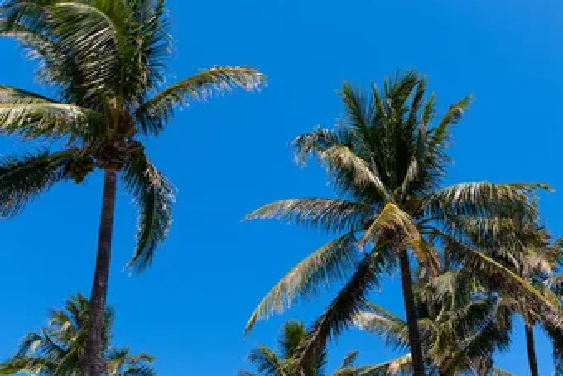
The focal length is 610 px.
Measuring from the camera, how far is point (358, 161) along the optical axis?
44.0 feet

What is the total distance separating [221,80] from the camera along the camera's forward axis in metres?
12.0

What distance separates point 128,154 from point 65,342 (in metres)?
14.6

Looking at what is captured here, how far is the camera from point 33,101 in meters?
10.8

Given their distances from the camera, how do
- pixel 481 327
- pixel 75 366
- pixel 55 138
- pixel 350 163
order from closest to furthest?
pixel 55 138, pixel 350 163, pixel 481 327, pixel 75 366

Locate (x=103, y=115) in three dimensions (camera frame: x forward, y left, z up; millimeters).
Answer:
(11158, 3140, 1300)

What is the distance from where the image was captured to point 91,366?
33.2ft

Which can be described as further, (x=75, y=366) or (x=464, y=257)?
(x=75, y=366)

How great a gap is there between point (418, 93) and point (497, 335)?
825 cm

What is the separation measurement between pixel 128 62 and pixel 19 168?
2750mm

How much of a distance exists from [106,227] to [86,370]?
256cm

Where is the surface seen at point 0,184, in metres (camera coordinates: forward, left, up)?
(11.26, 4.93, 0.06)

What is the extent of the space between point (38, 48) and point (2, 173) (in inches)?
105

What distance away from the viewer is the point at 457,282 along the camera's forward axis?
14.7 meters

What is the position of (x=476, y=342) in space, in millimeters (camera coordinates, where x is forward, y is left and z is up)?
(18484, -5999, -4739)

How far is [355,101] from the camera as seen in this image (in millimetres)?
15229

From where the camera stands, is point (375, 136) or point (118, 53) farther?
point (375, 136)

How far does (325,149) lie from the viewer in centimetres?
1502

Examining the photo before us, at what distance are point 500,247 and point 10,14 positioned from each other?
448 inches

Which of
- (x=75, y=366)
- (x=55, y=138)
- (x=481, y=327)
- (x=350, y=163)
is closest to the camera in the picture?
(x=55, y=138)

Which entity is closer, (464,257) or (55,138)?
(55,138)

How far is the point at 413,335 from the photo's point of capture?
1313 cm

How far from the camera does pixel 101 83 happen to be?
11279 millimetres
